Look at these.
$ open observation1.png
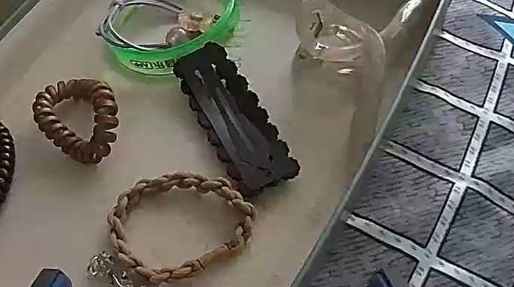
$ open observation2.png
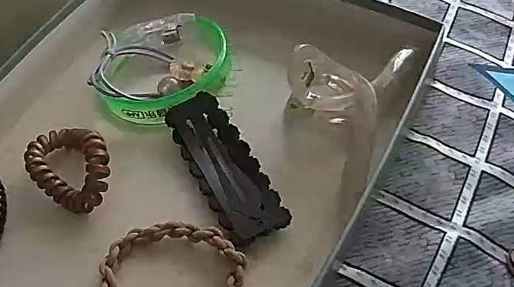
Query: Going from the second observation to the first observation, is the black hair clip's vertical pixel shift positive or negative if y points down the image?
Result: Negative.
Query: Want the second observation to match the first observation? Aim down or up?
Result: Down.
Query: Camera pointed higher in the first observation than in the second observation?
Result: No.
